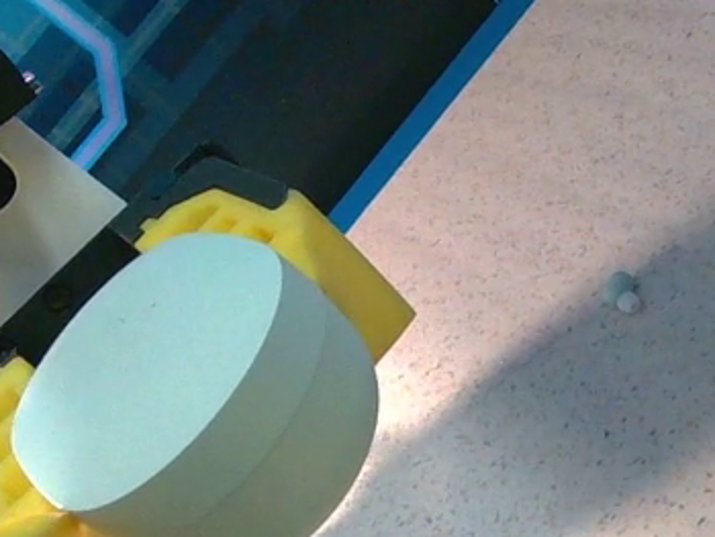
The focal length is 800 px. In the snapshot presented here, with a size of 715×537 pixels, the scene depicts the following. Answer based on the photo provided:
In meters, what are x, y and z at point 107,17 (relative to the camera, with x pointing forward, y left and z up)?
(0.684, 0.208, 0.210)

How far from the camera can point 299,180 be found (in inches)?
31.22

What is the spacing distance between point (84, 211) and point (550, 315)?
0.36 metres

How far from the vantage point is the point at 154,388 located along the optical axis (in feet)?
0.32

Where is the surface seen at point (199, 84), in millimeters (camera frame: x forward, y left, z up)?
(728, 140, 165)

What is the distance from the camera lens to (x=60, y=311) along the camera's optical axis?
180 mm

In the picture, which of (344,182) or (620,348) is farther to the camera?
(344,182)

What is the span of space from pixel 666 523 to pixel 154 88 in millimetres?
551

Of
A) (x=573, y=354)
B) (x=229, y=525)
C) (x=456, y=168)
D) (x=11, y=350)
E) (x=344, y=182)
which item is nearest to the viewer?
(x=229, y=525)

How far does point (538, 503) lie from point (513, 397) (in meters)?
0.07

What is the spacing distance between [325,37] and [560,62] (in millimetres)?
229

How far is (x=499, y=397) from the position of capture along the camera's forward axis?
48.9cm

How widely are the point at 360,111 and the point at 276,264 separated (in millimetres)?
709

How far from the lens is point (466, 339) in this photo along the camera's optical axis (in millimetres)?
541

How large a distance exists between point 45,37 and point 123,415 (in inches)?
25.56

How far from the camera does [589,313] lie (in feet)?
1.55

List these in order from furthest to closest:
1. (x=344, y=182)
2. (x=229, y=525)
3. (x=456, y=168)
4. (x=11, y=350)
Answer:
(x=344, y=182)
(x=456, y=168)
(x=11, y=350)
(x=229, y=525)

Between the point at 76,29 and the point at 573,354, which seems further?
the point at 76,29

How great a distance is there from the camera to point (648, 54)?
57.3 cm

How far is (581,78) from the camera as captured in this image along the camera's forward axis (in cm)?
61.8

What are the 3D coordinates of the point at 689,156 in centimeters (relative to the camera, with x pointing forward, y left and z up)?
(48.5, -20.9, 7.1)

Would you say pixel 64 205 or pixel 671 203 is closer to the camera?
pixel 64 205

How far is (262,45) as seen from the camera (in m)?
0.74
